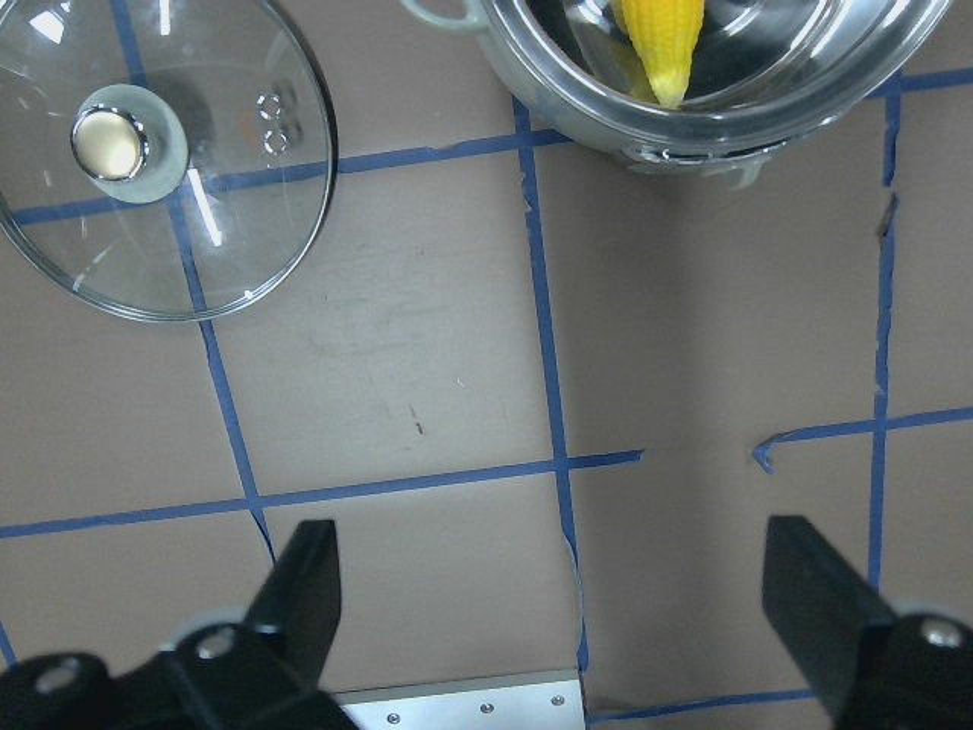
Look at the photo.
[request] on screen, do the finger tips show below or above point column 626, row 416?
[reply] Below.
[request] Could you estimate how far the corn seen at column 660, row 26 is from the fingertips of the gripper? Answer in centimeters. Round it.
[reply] 31 cm.
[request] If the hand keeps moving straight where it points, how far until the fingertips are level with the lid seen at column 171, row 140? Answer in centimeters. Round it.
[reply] 30 cm.
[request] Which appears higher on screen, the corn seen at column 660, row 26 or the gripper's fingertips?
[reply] The corn seen at column 660, row 26.
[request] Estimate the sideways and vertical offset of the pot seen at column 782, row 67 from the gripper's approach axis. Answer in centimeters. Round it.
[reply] 14 cm to the right, 15 cm up.
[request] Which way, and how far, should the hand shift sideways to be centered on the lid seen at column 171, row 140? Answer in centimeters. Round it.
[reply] 22 cm to the left.
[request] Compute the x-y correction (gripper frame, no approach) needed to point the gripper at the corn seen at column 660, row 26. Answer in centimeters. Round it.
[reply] 7 cm to the right, 17 cm up.
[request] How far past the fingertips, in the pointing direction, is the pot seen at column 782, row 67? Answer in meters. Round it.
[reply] 0.28 m.
